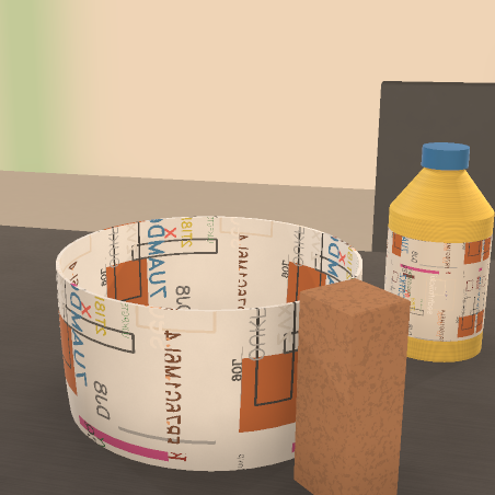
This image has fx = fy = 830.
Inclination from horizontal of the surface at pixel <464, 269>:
90°
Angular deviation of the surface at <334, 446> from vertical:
0°
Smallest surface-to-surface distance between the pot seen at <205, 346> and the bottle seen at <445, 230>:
55 millimeters
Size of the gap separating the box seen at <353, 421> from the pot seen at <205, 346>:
13 millimeters
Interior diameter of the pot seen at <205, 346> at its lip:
174 millimeters
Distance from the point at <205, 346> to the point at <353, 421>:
78 millimeters
